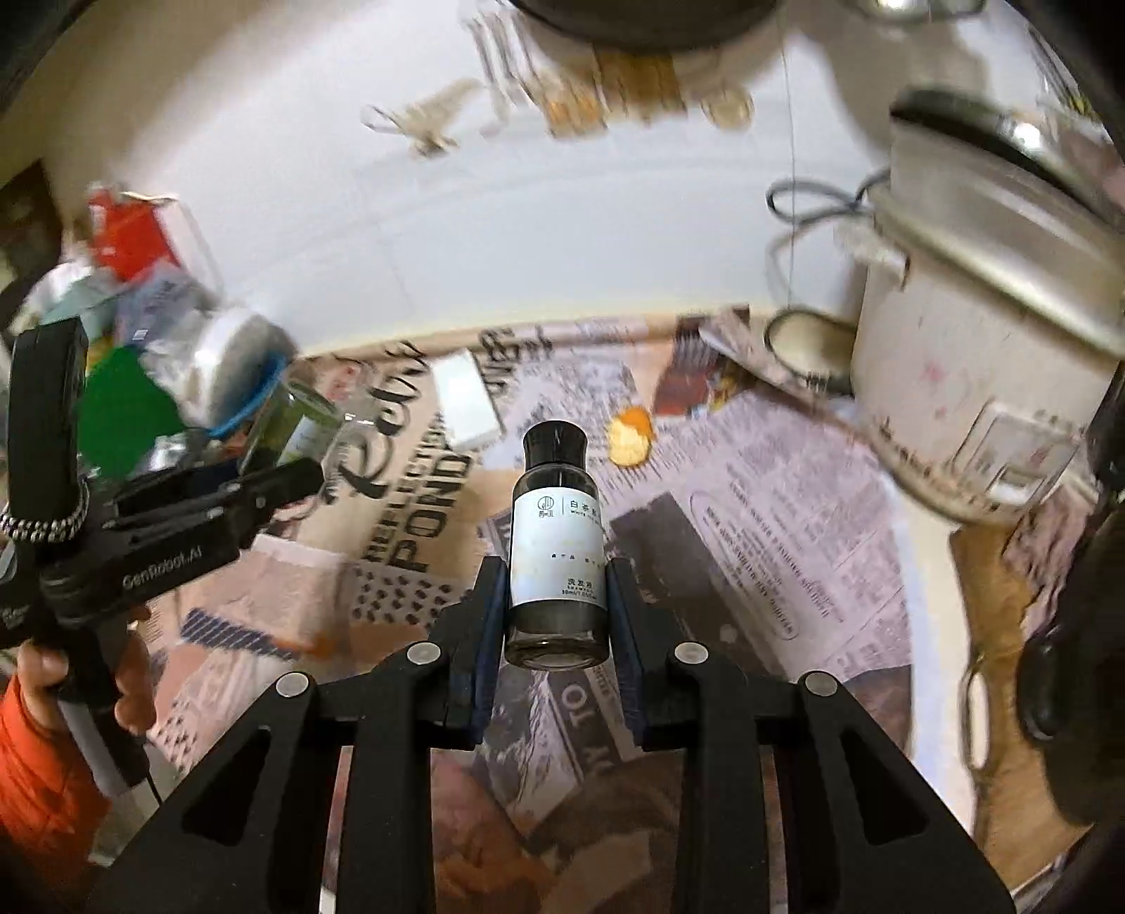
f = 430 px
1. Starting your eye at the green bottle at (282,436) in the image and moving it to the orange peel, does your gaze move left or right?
right
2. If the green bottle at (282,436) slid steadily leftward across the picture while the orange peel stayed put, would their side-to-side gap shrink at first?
no
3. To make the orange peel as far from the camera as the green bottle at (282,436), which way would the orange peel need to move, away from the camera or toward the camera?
toward the camera
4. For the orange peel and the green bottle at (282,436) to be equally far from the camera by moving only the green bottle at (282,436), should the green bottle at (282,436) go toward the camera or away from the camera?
away from the camera
